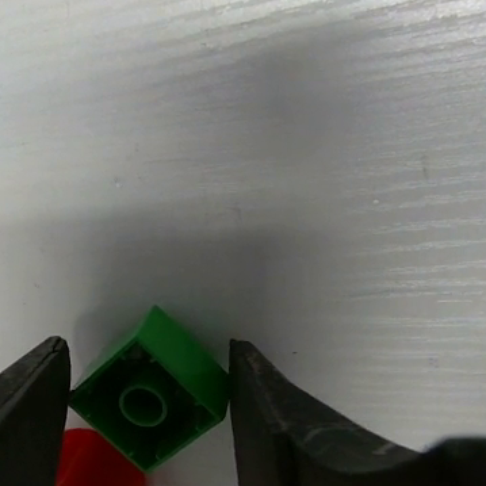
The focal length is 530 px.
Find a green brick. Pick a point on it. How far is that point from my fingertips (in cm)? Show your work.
Where the fingertips would meet: at (149, 352), depth ≈ 14.9 cm
Green brick: at (153, 394), depth ≈ 15.1 cm
Forward = object depth - fingertip depth = 15.1 - 14.9 = 0.2 cm
Right of the fingertips ≈ 0.1 cm
Down from the fingertips ≈ 1.2 cm
Straight-line distance = √(forward² + right² + down²) = √(0.2² + 0.1² + 1.2²) = 1.2 cm
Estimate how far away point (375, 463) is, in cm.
6.5
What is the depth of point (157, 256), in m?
0.147
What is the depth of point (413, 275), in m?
0.133
